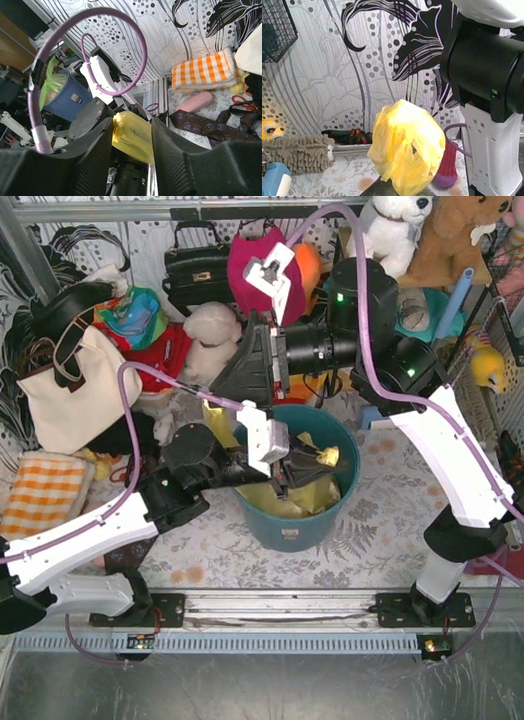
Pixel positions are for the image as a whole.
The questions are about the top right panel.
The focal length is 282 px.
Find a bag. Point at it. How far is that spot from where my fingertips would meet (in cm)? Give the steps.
Where the fingertips would meet: at (402, 164), depth ≈ 15.0 cm
Bag: at (406, 141), depth ≈ 10.1 cm
Ahead = object depth − fingertip depth = 10.1 − 15.0 = -4.9 cm
Right of the fingertips ≈ 0.2 cm
Down from the fingertips ≈ -1.3 cm
Straight-line distance = √(ahead² + right² + down²) = √((-4.9)² + 0.2² + (-1.3)²) = 5.1 cm
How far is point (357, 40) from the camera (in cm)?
66.3
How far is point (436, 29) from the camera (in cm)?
63.3
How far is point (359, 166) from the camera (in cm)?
71.1
